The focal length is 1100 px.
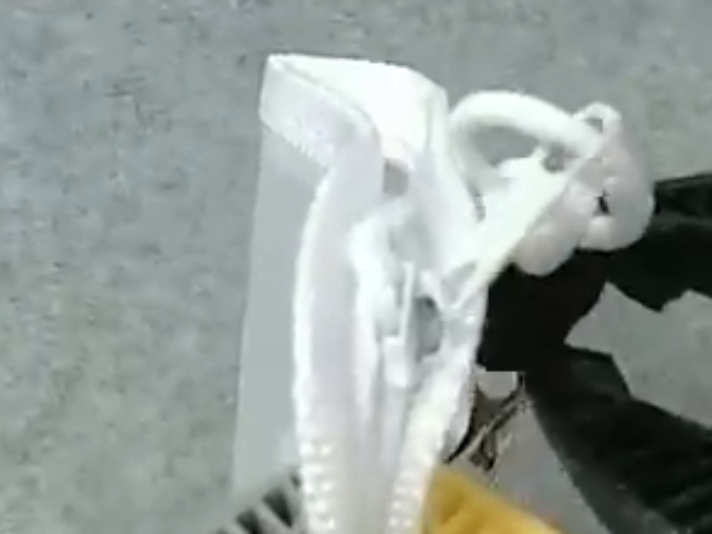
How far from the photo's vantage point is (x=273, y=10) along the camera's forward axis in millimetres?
545

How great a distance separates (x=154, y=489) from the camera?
0.399 metres

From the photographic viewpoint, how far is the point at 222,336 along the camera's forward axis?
0.437m

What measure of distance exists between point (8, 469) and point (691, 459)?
315 millimetres

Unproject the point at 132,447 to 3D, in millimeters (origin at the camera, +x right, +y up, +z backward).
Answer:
(-81, -66, -407)

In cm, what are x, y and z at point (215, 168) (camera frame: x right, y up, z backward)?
(-6.1, 4.3, -48.6)

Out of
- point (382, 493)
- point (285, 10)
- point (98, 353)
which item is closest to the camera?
point (382, 493)

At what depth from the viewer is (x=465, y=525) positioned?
116 mm

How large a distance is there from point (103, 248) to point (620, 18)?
295 millimetres

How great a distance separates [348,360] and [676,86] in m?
0.475

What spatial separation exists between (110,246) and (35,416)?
0.263 ft

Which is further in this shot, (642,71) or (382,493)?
(642,71)

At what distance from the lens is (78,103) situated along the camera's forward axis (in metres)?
0.498

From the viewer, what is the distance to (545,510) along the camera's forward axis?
41.1cm

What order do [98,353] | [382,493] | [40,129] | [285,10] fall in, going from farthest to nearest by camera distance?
1. [285,10]
2. [40,129]
3. [98,353]
4. [382,493]

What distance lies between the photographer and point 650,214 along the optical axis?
159mm

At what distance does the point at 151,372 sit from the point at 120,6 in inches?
7.86

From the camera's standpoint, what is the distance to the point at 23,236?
454 mm

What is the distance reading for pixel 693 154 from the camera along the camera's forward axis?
0.525m

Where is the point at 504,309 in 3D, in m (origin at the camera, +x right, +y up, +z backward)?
(0.021, -0.006, -0.156)

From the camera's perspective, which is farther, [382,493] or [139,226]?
[139,226]

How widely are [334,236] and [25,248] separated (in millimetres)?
353
